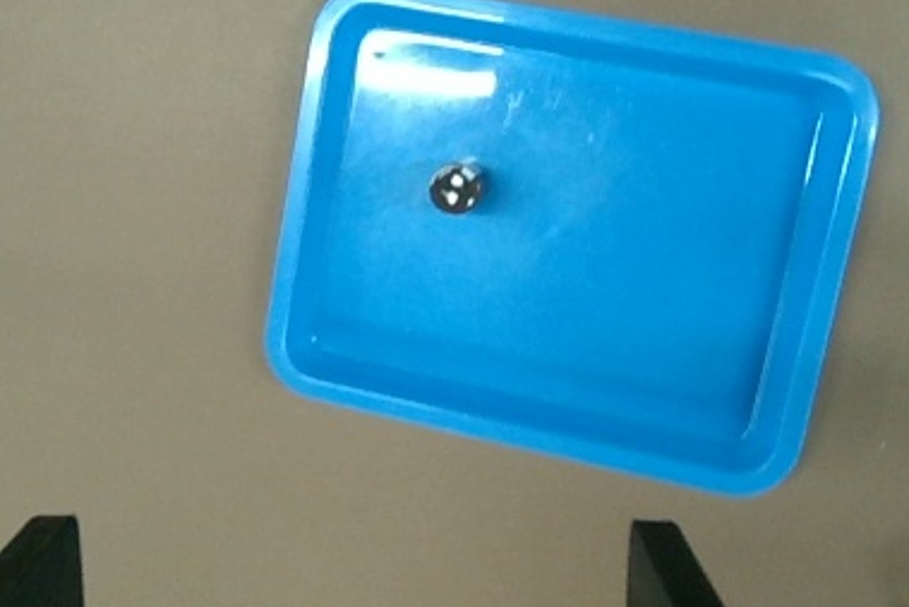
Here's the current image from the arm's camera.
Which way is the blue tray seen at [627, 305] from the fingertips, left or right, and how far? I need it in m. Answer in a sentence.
To be in line with the blue tray seen at [627, 305], the fingertips should slide 0.144 m to the right.
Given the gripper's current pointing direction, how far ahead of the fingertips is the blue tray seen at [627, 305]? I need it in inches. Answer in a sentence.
Along the gripper's pointing direction, the blue tray seen at [627, 305] lies ahead of the fingertips by 16.5 in.
